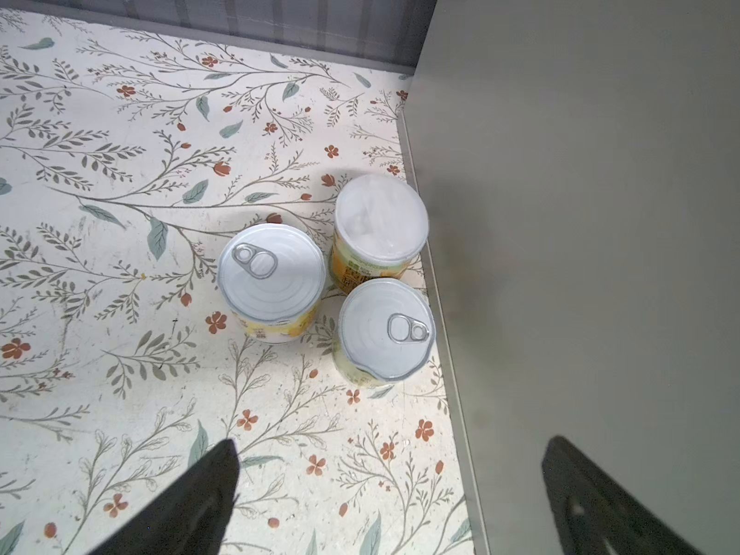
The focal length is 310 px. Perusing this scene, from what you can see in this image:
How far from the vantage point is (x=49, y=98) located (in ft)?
1.049

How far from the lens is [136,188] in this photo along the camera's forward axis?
303 millimetres

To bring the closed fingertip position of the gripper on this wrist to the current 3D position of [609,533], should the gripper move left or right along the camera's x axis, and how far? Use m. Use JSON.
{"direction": "right", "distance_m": 0.046}

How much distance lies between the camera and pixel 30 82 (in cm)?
32.2

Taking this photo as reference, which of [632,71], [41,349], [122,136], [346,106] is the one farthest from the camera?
[346,106]

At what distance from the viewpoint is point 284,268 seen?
0.237 meters

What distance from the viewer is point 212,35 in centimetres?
39.8

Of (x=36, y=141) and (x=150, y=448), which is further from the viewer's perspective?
(x=36, y=141)

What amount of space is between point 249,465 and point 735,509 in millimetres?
264

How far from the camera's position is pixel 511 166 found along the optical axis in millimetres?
203

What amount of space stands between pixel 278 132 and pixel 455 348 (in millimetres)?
291

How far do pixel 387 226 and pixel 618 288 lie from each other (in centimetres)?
14.9

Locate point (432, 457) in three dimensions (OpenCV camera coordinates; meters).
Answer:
(0.054, 0.144, 0.262)

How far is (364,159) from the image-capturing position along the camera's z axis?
14.64 inches

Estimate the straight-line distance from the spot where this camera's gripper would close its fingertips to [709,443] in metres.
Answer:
0.125

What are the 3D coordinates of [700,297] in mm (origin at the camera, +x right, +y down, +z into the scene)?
(124, 7, 108)

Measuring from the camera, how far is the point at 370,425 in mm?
263

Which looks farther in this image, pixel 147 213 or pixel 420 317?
pixel 147 213

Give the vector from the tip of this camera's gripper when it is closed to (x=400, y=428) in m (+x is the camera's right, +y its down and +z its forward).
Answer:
(0.021, 0.071, 0.172)

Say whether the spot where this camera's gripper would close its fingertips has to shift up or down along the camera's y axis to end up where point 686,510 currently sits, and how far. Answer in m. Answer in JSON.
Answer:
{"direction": "down", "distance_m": 0.039}

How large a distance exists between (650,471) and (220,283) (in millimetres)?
259

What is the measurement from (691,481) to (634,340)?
53mm

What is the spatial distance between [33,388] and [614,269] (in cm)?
36.9

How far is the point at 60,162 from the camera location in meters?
0.298

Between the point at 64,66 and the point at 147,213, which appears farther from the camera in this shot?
the point at 64,66

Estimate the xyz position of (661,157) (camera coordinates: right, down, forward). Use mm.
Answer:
(116, -45, 116)

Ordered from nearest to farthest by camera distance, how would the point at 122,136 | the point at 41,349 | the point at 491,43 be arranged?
1. the point at 491,43
2. the point at 41,349
3. the point at 122,136
